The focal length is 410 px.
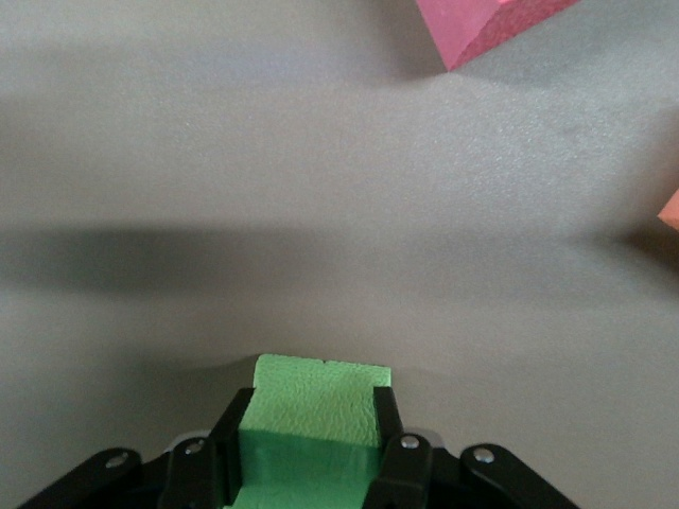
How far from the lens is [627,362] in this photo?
179mm

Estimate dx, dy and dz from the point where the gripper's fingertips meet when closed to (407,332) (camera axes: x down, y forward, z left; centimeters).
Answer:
(-2.6, 1.7, -4.0)

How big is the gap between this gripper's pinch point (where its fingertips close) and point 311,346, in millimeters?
28

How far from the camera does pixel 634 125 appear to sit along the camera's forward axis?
0.164 metres

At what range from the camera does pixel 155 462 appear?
4.50 inches

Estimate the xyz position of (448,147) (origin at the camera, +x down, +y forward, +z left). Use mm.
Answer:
(-44, 168, -44)

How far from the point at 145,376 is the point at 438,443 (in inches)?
5.46

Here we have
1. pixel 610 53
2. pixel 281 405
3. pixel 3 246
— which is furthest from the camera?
pixel 3 246

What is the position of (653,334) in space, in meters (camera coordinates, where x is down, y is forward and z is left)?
(0.034, 0.176, -0.135)

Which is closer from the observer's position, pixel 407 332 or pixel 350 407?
pixel 350 407

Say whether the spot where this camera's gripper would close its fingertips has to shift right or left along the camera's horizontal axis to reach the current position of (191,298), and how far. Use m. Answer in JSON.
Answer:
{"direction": "left", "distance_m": 0.056}

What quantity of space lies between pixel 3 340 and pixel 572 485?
273 millimetres

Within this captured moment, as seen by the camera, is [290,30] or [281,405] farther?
[290,30]

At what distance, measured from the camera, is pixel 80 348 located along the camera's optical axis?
18.8cm

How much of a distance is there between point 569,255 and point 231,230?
0.144 metres

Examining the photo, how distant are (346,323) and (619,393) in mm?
125

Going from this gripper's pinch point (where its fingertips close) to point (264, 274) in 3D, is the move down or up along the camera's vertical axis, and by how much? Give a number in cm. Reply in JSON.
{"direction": "up", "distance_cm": 5.2}

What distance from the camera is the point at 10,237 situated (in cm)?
18.2

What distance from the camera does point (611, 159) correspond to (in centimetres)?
16.6

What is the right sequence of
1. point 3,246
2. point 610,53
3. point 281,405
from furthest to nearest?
point 3,246 > point 610,53 > point 281,405

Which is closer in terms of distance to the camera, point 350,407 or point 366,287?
point 350,407

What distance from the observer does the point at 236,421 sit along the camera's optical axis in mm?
132

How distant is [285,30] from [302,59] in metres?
0.013

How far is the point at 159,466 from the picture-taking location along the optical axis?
113 mm

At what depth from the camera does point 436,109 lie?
16.6cm

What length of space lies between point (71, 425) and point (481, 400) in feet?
0.633

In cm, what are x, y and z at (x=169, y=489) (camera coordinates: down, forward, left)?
(5.1, 8.9, 3.8)
